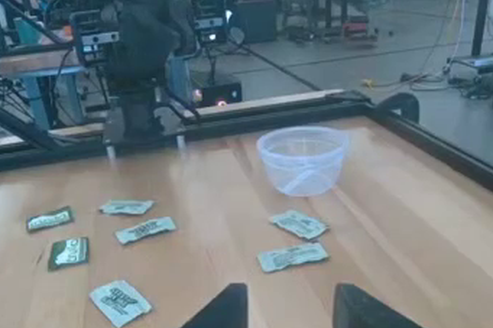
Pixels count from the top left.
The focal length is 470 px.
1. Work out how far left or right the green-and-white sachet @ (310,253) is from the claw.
1.7 in to the right
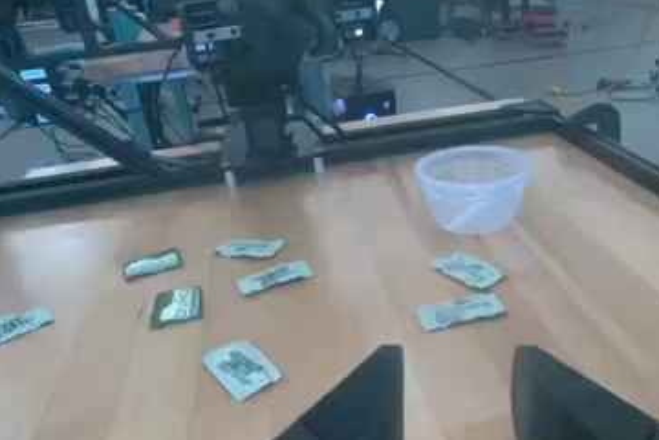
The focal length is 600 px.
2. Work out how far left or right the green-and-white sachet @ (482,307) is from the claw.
1.8 in to the right
